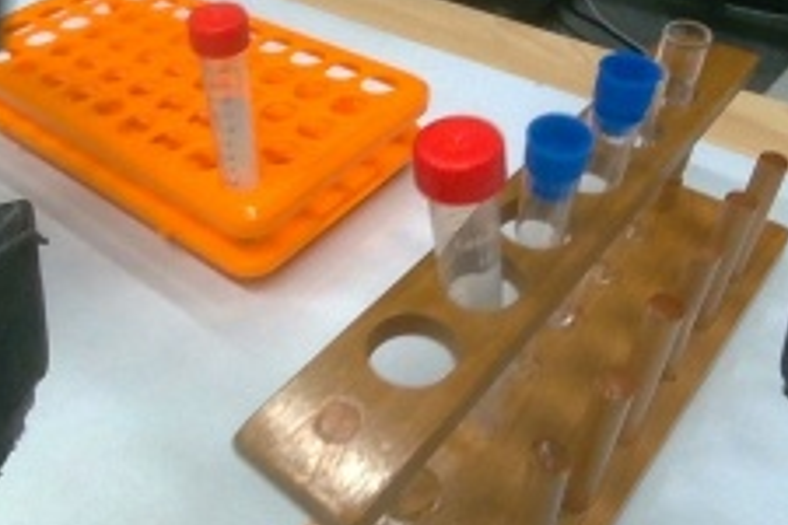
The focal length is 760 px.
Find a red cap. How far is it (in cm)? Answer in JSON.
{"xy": [457, 145], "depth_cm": 16.9}
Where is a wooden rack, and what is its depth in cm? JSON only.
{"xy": [464, 477], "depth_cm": 23.3}
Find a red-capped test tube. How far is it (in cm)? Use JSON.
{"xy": [218, 22], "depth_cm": 25.2}
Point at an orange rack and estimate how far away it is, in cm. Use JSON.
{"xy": [85, 89], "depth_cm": 36.9}
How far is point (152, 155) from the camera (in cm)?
32.1
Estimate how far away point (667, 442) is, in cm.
25.5
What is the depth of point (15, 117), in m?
0.395
